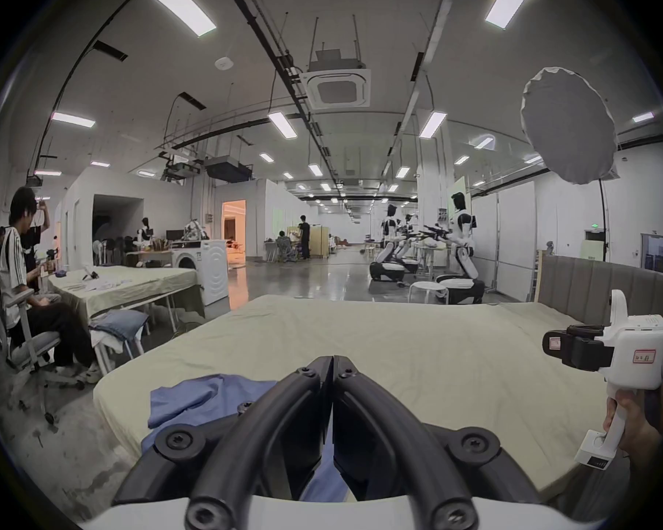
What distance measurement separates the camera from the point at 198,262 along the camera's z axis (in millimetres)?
2212

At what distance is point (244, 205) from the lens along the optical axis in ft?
24.055

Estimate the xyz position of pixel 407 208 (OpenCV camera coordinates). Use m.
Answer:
(3.131, -2.343, 8.023)

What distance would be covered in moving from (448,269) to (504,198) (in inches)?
102.23

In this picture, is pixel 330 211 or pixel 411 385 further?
pixel 330 211

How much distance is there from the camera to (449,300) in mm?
2485

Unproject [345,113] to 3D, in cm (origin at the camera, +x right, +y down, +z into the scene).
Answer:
(45.9, -507.2, 574.8)

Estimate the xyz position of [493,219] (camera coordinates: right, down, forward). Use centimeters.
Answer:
(295.7, -84.9, 300.4)

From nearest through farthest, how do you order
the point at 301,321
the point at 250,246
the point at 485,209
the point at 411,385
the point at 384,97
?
1. the point at 411,385
2. the point at 301,321
3. the point at 485,209
4. the point at 384,97
5. the point at 250,246

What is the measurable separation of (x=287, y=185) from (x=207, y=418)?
29.958 ft

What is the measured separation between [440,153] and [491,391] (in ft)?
23.179

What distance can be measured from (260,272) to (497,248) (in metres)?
5.404

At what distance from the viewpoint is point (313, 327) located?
84.2 cm

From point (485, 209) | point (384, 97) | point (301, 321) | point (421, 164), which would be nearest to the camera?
point (301, 321)

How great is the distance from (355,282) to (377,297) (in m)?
1.220

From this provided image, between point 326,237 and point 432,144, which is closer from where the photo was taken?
point 432,144

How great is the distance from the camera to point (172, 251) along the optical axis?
2.234 m

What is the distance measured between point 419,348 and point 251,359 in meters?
0.555

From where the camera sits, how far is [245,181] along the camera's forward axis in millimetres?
7066

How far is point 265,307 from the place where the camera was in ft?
3.557

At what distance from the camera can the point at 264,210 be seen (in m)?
7.146

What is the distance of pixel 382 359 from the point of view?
1.908 feet

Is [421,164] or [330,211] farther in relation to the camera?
[330,211]
